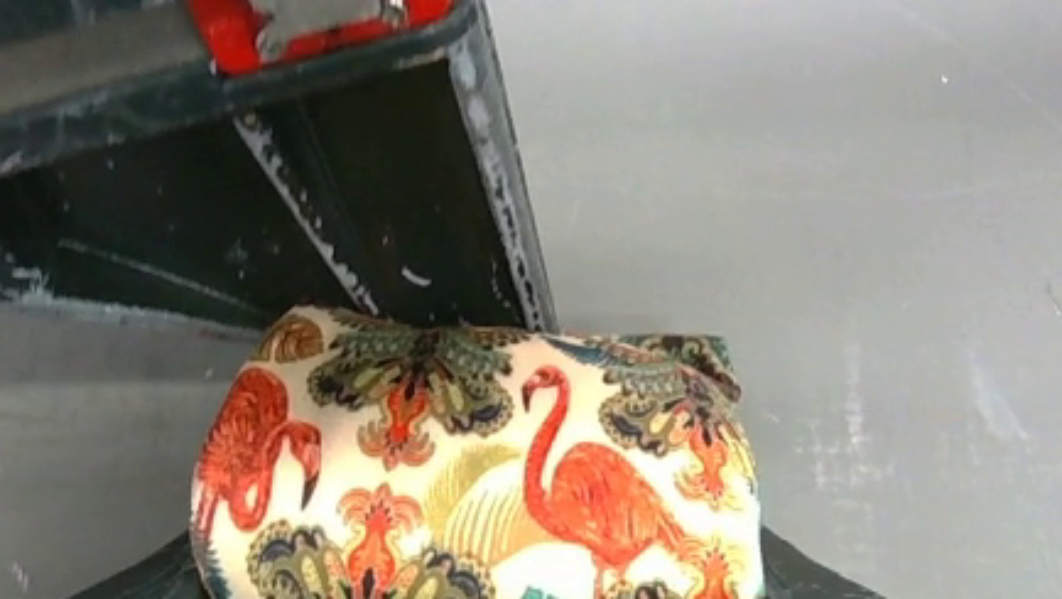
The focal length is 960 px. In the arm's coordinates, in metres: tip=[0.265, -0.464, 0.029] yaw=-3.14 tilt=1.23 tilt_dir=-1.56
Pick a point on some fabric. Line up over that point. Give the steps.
Fabric: at (477, 536)
Where the gripper would land: (477, 507)
Error right in the image ≈ 0.001 m
Error up in the image ≈ -0.014 m
Image right, in the arm's axes = (cos(yaw), sin(yaw)) = (cos(-3.14), sin(-3.14)) = (-1.000, -0.002)
Image up, in the arm's axes = (-sin(yaw), cos(yaw)) = (0.002, -1.000)
Move = error right * image right + error up * image up = 0.001 * (-1.000, -0.002) + (-0.014) * (0.002, -1.000) = (-0.001, 0.014) m
Goal = tip + move = (0.265, -0.464) + (-0.001, 0.014) = (0.264, -0.450) m
Length of the move = sqrt((-0.001)^2 + 0.014^2) = 0.014 m
Lined up to begin with (within 0.02 m)? 0.014 < 0.02, so yes
